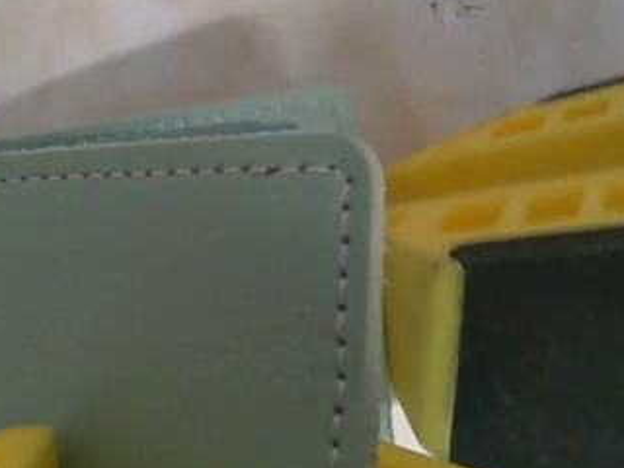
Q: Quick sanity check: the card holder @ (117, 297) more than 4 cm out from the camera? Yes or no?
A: yes
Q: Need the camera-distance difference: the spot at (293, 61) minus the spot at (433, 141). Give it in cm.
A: -2.3 cm
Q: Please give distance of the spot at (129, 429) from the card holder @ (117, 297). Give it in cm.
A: 1.5 cm
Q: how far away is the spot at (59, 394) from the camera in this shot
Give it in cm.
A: 8.6 cm
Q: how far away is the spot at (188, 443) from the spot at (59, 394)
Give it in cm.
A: 1.8 cm
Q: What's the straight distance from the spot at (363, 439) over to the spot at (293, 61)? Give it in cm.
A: 9.4 cm
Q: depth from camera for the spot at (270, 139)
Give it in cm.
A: 6.8 cm
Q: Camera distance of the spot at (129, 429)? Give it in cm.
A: 8.2 cm
